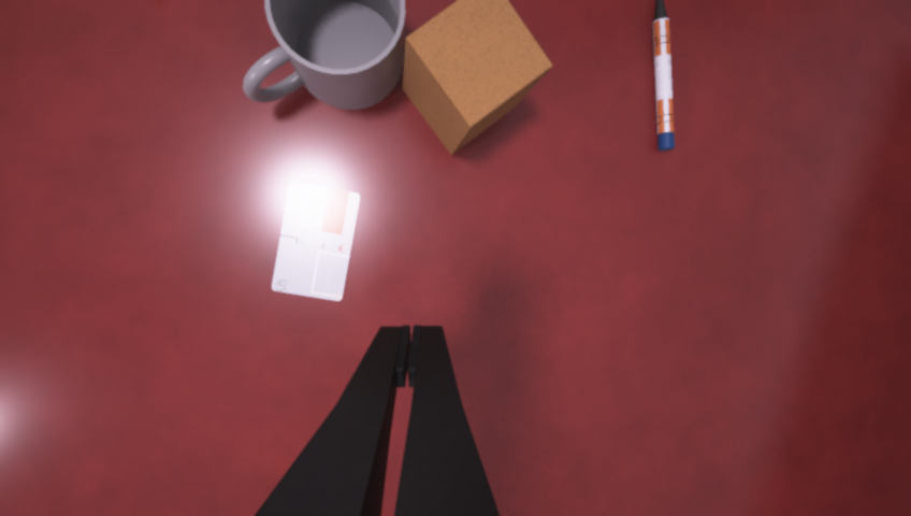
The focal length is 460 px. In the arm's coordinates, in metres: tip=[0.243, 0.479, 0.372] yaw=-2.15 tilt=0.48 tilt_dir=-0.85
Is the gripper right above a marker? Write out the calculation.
Marker: pixel (663, 77)
Where the gripper would land: (398, 263)
Gap right in the picture ≈ 0.217 m
Gap up in the picture ≈ 0.151 m
Picture right, in the arm's axes = (cos(yaw), sin(yaw)) = (cos(-2.15), sin(-2.15)) = (-0.547, -0.837)
Picture up, in the arm's axes = (-sin(yaw), cos(yaw)) = (0.837, -0.547)
Move = gap right × picture right + gap up × picture up = 0.217 × (-0.547, -0.837) + 0.151 × (0.837, -0.547) = (0.008, -0.264) m
Target = tip + move = (0.243, 0.479) + (0.008, -0.264) = (0.251, 0.215) m
Distance to move = √(0.008² + (-0.264)²) = 0.264 m
Lined up (within 0.02 m)? 0.264 ≥ 0.02, so no
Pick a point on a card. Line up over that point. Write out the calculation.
Card: pixel (315, 241)
Where the gripper would land: (398, 263)
Gap right in the picture ≈ -0.064 m
Gap up in the picture ≈ 0.018 m
Picture right, in the arm's axes = (cos(yaw), sin(yaw)) = (cos(-2.15), sin(-2.15)) = (-0.547, -0.837)
Picture up, in the arm's axes = (-sin(yaw), cos(yaw)) = (0.837, -0.547)
Move = gap right × picture right + gap up × picture up = -0.064 × (-0.547, -0.837) + 0.018 × (0.837, -0.547) = (0.050, 0.044) m
Target = tip + move = (0.243, 0.479) + (0.050, 0.044) = (0.293, 0.523) m
Distance to move = √(0.050² + 0.044²) = 0.067 m
Lined up before the move (within 0.02 m)? 0.067 ≥ 0.02, so no
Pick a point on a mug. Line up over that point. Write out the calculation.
Mug: pixel (332, 46)
Where the gripper would land: (398, 263)
Gap right in the picture ≈ -0.048 m
Gap up in the picture ≈ 0.165 m
Picture right, in the arm's axes = (cos(yaw), sin(yaw)) = (cos(-2.15), sin(-2.15)) = (-0.547, -0.837)
Picture up, in the arm's axes = (-sin(yaw), cos(yaw)) = (0.837, -0.547)
Move = gap right × picture right + gap up × picture up = -0.048 × (-0.547, -0.837) + 0.165 × (0.837, -0.547) = (0.164, -0.050) m
Target = tip + move = (0.243, 0.479) + (0.164, -0.050) = (0.407, 0.429) m
Distance to move = √(0.164² + (-0.050)²) = 0.171 m
Lined up before the move (within 0.02 m)? 0.171 ≥ 0.02, so no
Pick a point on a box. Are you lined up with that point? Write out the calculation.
Box: pixel (471, 68)
Where the gripper would land: (398, 263)
Gap right in the picture ≈ 0.043 m
Gap up in the picture ≈ 0.121 m
Picture right, in the arm's axes = (cos(yaw), sin(yaw)) = (cos(-2.15), sin(-2.15)) = (-0.547, -0.837)
Picture up, in the arm's axes = (-sin(yaw), cos(yaw)) = (0.837, -0.547)
Move = gap right × picture right + gap up × picture up = 0.043 × (-0.547, -0.837) + 0.121 × (0.837, -0.547) = (0.078, -0.102) m
Target = tip + move = (0.243, 0.479) + (0.078, -0.102) = (0.321, 0.377) m
Distance to move = √(0.078² + (-0.102)²) = 0.128 m
Lined up (within 0.02 m)? 0.128 ≥ 0.02, so no
